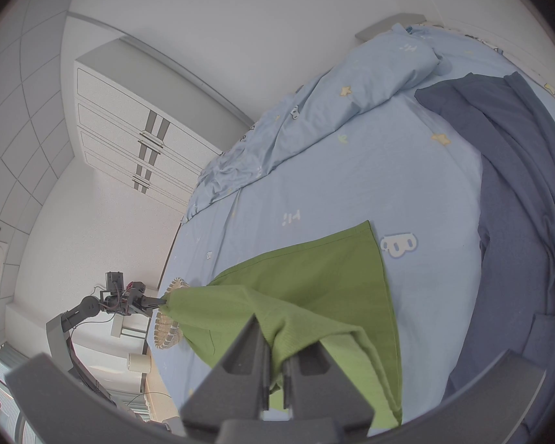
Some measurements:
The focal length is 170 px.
Question: Estimate depth: the point at (346, 219). I need it in cm.
Answer: 27.8

Question: Relative to the camera, is the point at (351, 119) nearer than the point at (198, 145)? (Y/N)
Answer: Y.

Question: What depth does the camera see the point at (286, 137) at? I need it in cm.
Answer: 49.7

Question: If I'm looking through this camera, how far away is the point at (140, 196)? I need it in cm.
Answer: 201.4

